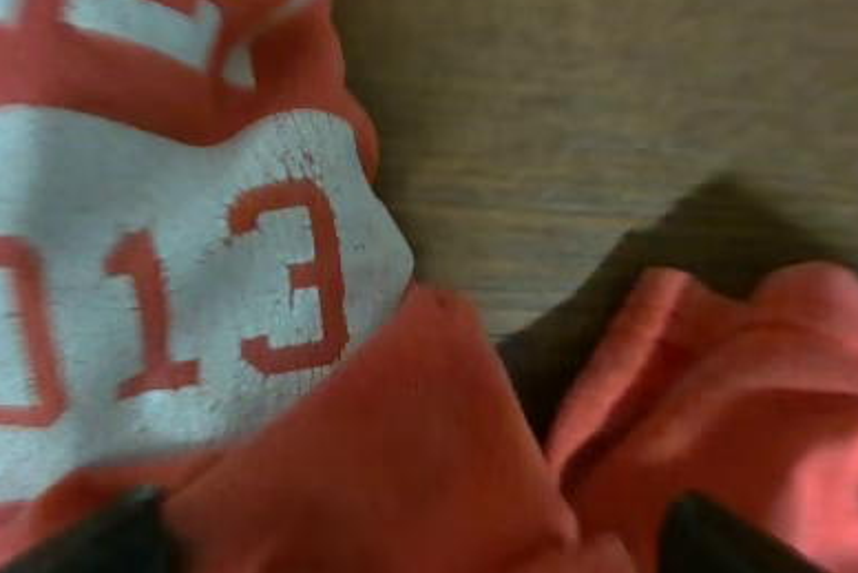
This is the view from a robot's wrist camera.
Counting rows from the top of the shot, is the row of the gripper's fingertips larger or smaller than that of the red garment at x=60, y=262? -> larger
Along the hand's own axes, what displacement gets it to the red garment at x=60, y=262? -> left 5.5 cm, then up 2.4 cm, then forward 3.0 cm
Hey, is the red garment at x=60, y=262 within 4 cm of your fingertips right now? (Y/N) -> N
